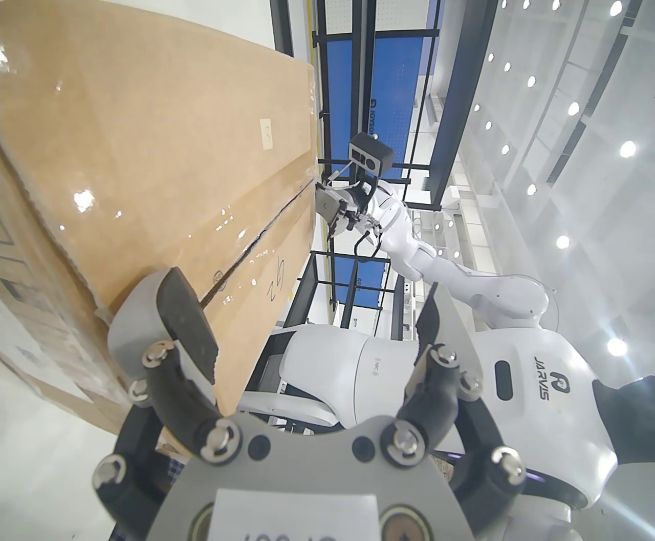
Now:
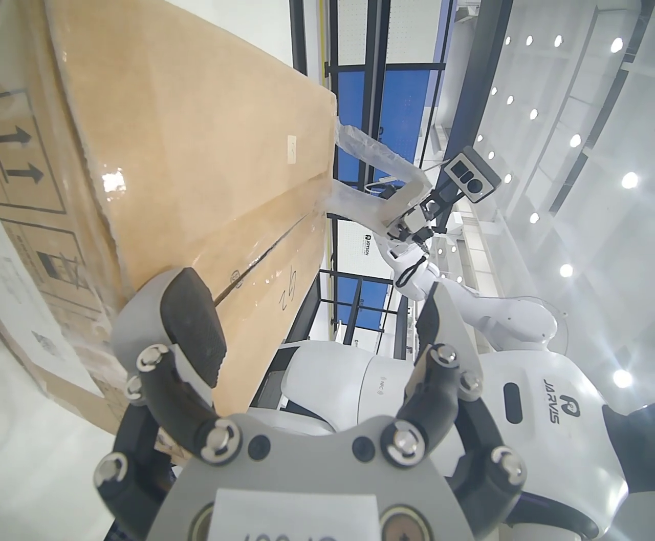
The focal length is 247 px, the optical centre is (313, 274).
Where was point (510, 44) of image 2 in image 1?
[506, 8]
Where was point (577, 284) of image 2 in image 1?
[573, 255]
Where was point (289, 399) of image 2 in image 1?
[288, 383]
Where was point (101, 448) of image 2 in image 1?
[102, 444]
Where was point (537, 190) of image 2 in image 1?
[535, 161]
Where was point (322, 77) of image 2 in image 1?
[309, 48]
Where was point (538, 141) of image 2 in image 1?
[536, 109]
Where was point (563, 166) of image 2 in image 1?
[561, 135]
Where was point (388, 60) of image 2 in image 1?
[377, 27]
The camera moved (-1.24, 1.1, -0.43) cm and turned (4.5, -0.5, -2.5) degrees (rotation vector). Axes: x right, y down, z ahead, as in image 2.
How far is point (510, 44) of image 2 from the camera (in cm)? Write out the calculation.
In image 1: (506, 8)
Lens distortion: too large to triangulate
Depth ≈ 469.5 cm
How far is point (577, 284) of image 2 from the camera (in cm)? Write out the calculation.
In image 1: (573, 255)
Lens distortion: too large to triangulate
Depth ≈ 382.7 cm
